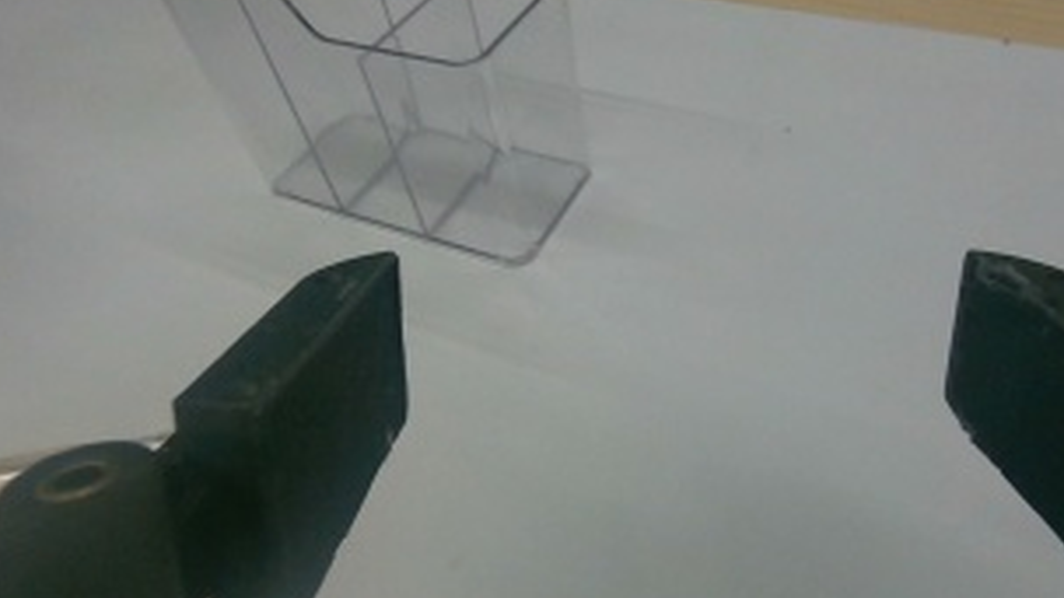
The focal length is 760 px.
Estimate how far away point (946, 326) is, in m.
0.241
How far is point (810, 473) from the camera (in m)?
0.212
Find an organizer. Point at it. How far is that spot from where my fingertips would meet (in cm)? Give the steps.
Where the fingertips would meet: at (667, 295), depth: about 11.2 cm
Organizer: at (369, 15), depth: about 29.2 cm
Ahead = object depth - fingertip depth = 29.2 - 11.2 = 18.0 cm
Right of the fingertips: about -10.0 cm
Down from the fingertips: about -9.7 cm
Straight-line distance = sqrt(ahead^2 + right^2 + down^2) = sqrt(18.0^2 + (-10.0)^2 + (-9.7)^2) = 22.8 cm
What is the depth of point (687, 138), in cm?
31.7
